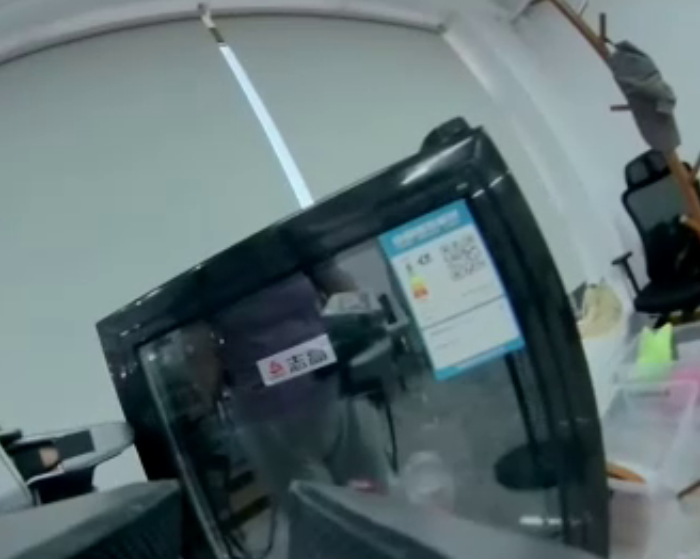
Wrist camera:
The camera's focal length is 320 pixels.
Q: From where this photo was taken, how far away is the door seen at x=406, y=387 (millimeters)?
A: 237 millimeters
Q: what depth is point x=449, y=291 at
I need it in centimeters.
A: 24.1 centimeters
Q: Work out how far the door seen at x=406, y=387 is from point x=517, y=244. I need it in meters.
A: 0.130 meters
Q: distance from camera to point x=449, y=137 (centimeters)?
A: 25.0 centimeters
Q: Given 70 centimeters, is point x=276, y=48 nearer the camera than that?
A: No
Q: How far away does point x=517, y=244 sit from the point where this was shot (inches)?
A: 9.4 inches
